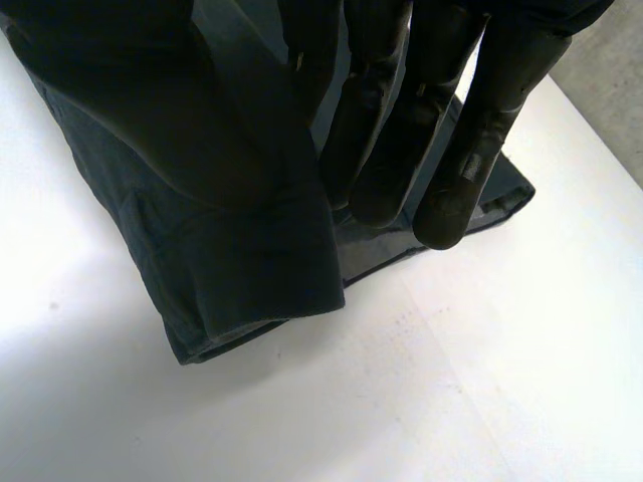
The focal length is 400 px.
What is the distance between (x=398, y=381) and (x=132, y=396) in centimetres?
13.4

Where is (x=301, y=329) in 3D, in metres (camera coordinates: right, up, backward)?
(-0.008, -0.048, -0.206)

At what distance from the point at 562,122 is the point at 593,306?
33.2 cm

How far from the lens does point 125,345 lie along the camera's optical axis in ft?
0.546

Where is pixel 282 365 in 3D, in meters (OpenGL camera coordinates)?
(-0.017, -0.062, -0.192)

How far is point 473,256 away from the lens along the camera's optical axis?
303mm

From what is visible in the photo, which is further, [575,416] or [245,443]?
[575,416]

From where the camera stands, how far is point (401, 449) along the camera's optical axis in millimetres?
200

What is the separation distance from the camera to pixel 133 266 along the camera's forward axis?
0.184 m

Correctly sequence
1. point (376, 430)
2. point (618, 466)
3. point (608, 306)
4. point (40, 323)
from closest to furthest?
1. point (40, 323)
2. point (376, 430)
3. point (618, 466)
4. point (608, 306)

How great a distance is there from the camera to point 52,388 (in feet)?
0.489

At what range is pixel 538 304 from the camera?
314 mm

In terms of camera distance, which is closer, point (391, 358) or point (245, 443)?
point (245, 443)

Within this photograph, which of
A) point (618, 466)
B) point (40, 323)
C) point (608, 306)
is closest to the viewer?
point (40, 323)

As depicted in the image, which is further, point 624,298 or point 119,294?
point 624,298

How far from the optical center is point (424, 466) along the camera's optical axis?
20.2cm

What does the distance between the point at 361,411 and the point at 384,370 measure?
1.07 inches

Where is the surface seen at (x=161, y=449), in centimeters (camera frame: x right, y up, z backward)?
(-6.1, -8.3, -15.4)

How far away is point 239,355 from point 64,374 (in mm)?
70

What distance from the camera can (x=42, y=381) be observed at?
149mm

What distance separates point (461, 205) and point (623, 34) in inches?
25.99

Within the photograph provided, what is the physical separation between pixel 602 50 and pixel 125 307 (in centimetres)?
72.0

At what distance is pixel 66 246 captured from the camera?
0.176 m
